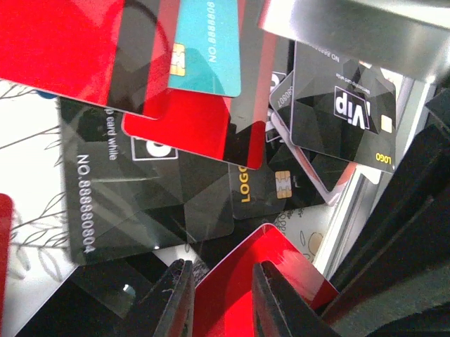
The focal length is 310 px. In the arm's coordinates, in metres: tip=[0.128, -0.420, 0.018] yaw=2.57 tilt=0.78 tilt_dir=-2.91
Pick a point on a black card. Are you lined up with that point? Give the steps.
Black card: at (150, 200)
Going straight down, the gripper lands at: (213, 273)
Gap right in the image ~ -0.022 m
Gap up in the image ~ 0.024 m
Image right, in the arm's axes = (cos(yaw), sin(yaw)) = (cos(2.57), sin(2.57)) = (-0.841, 0.541)
Image up, in the arm's axes = (-sin(yaw), cos(yaw)) = (-0.541, -0.841)
Move = gap right * image right + gap up * image up = -0.022 * (-0.841, 0.541) + 0.024 * (-0.541, -0.841) = (0.006, -0.032) m
Target = tip + move = (0.128, -0.420) + (0.006, -0.032) = (0.134, -0.452) m
Length of the move = sqrt(0.006**2 + (-0.032)**2) = 0.033 m
Lined up (within 0.02 m)? 0.033 >= 0.02, so no
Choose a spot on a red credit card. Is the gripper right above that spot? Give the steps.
Red credit card: at (222, 316)
Going straight down, the gripper lands at: (213, 273)
Gap right in the image ~ 0.002 m
Gap up in the image ~ -0.014 m
Image right, in the arm's axes = (cos(yaw), sin(yaw)) = (cos(2.57), sin(2.57)) = (-0.841, 0.541)
Image up, in the arm's axes = (-sin(yaw), cos(yaw)) = (-0.541, -0.841)
Move = gap right * image right + gap up * image up = 0.002 * (-0.841, 0.541) + (-0.014) * (-0.541, -0.841) = (0.006, 0.013) m
Target = tip + move = (0.128, -0.420) + (0.006, 0.013) = (0.134, -0.407) m
Length of the move = sqrt(0.006**2 + 0.013**2) = 0.014 m
Lined up (within 0.02 m)? 0.014 < 0.02, so yes
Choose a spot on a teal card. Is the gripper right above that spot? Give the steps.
Teal card: at (205, 54)
Going straight down, the gripper lands at: (213, 273)
Gap right in the image ~ -0.003 m
Gap up in the image ~ 0.075 m
Image right, in the arm's axes = (cos(yaw), sin(yaw)) = (cos(2.57), sin(2.57)) = (-0.841, 0.541)
Image up, in the arm's axes = (-sin(yaw), cos(yaw)) = (-0.541, -0.841)
Move = gap right * image right + gap up * image up = -0.003 * (-0.841, 0.541) + 0.075 * (-0.541, -0.841) = (-0.038, -0.065) m
Target = tip + move = (0.128, -0.420) + (-0.038, -0.065) = (0.090, -0.485) m
Length of the move = sqrt((-0.038)**2 + (-0.065)**2) = 0.075 m
Lined up (within 0.02 m)? 0.075 >= 0.02, so no
